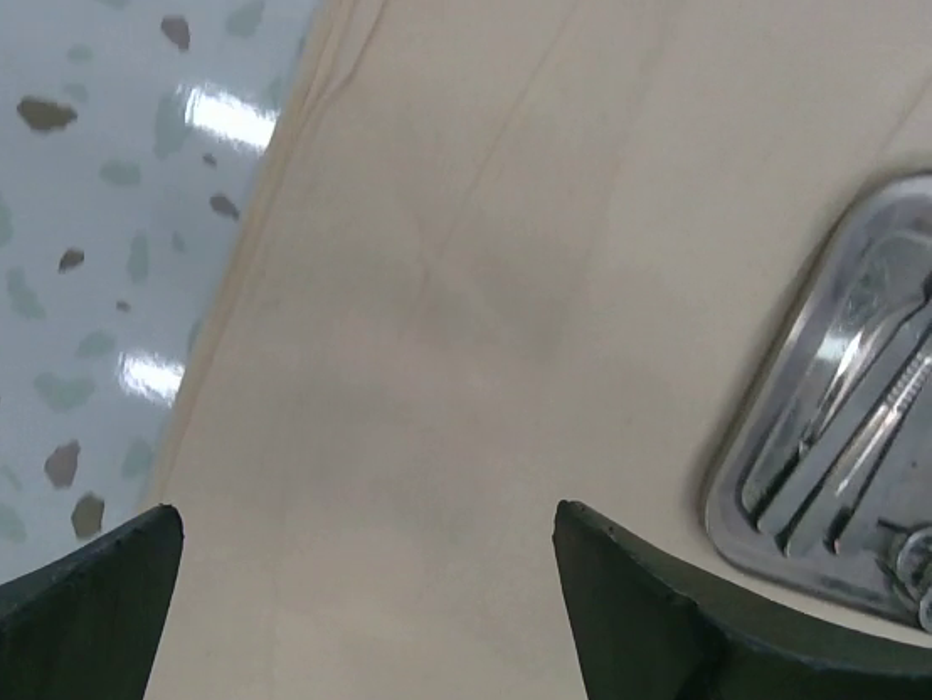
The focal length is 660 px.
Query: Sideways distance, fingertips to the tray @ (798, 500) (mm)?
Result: Probably 168 mm right.
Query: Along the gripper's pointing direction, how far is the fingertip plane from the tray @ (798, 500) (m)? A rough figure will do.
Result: 0.06 m forward.
